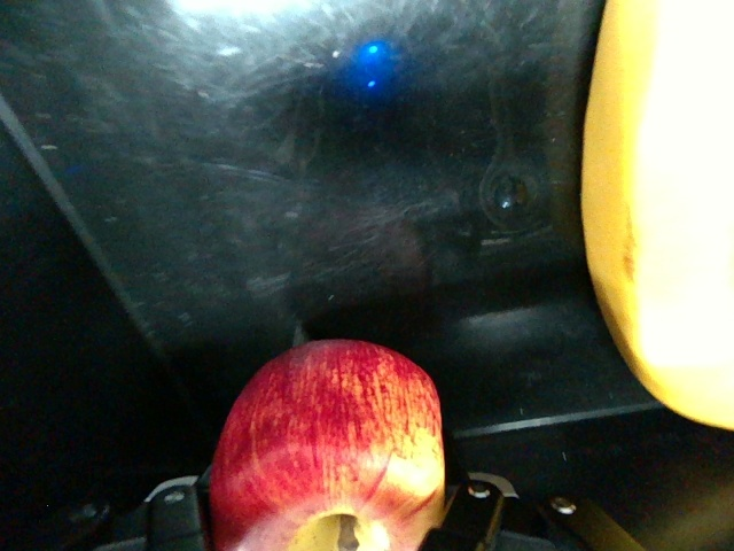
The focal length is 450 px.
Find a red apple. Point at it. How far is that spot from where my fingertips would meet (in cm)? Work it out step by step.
Where the fingertips would meet: pixel (342, 448), depth ~ 16.4 cm
Red apple: pixel (327, 418), depth ~ 11.7 cm
Forward = object depth - fingertip depth = 11.7 - 16.4 = -4.7 cm
Right of the fingertips ~ -0.1 cm
Down from the fingertips ~ -2.6 cm
Straight-line distance = sqrt(forward**2 + right**2 + down**2) = sqrt((-4.7)**2 + (-0.1)**2 + (-2.6)**2) = 5.4 cm
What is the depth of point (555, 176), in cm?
14.0
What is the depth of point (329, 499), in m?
0.112
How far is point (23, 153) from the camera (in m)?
0.141
